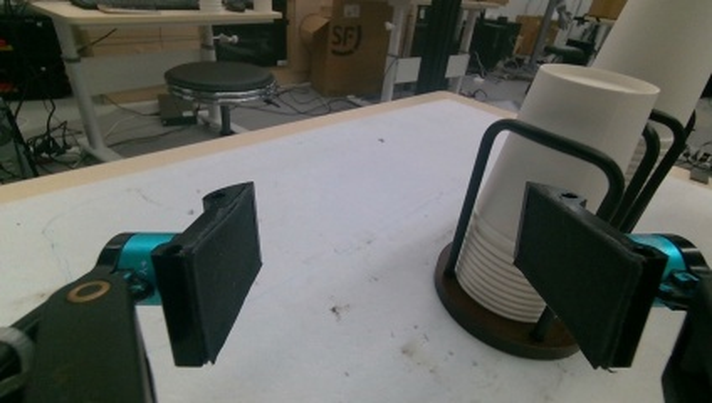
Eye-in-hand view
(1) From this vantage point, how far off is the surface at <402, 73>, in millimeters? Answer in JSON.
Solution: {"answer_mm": 2290}
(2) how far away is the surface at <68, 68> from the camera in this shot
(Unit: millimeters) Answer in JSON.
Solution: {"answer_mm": 1380}
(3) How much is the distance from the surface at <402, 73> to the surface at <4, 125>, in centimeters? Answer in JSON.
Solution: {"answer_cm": 190.1}
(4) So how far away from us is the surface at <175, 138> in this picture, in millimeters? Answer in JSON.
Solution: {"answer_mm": 1841}
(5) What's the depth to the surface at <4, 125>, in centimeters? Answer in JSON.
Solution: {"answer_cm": 121.5}
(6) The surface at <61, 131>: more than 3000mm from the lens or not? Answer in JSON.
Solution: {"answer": false}
